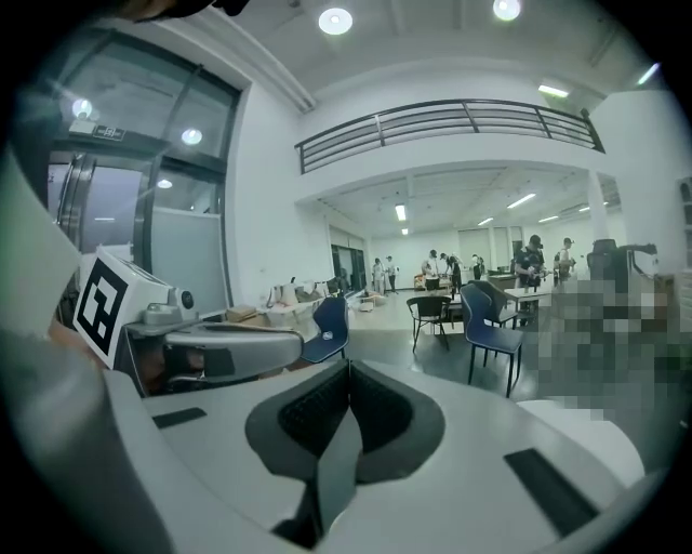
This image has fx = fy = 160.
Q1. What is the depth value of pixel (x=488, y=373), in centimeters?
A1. 111 cm.

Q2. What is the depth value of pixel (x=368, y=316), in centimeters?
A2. 380 cm.

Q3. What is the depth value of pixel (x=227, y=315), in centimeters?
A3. 143 cm.

